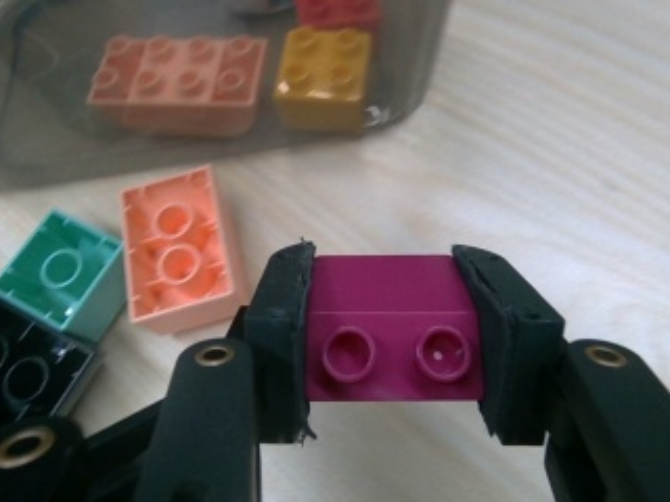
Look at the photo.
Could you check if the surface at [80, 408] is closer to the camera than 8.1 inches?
Yes.

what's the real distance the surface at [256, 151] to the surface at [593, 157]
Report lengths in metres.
0.130 metres.

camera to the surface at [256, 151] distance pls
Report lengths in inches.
7.2 inches.

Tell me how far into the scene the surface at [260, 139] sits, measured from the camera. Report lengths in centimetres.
17.7 centimetres.

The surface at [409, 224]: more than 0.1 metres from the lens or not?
Yes.

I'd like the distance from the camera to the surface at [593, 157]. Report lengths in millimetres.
171 millimetres.

